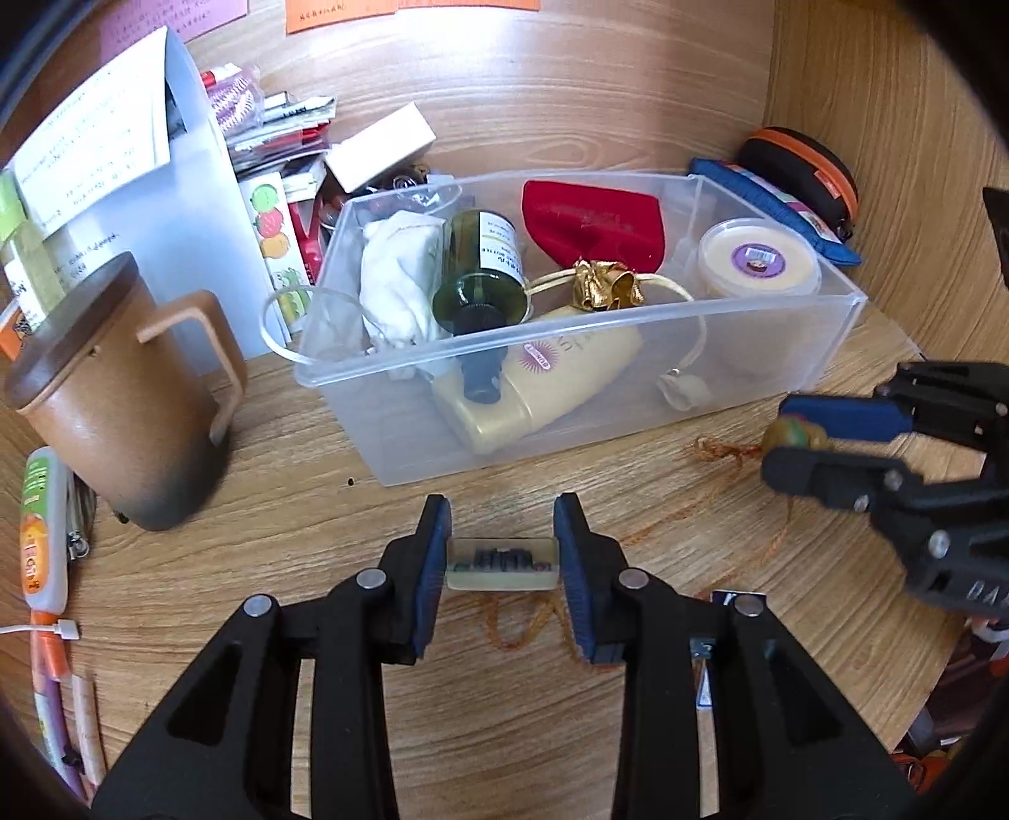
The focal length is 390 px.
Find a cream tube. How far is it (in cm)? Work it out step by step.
Location: (549, 385)
Endpoints: (446, 421), (642, 343)
Size in the image = √((642 − 446)² + (421 − 343)²) = 211 px
Physical size ≈ 7.2 cm
Depth = focal length × physical size ÷ size in the image = 390 × 7.2 ÷ 211 = 13.3 cm
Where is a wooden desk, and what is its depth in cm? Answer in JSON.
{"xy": [505, 726], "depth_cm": 9.8}
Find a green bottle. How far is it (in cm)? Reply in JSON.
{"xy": [483, 265], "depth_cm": 14.8}
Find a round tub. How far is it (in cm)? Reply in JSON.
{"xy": [758, 256], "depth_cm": 15.3}
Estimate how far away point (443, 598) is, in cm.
12.9
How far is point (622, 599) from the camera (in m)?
0.073
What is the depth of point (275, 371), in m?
0.210
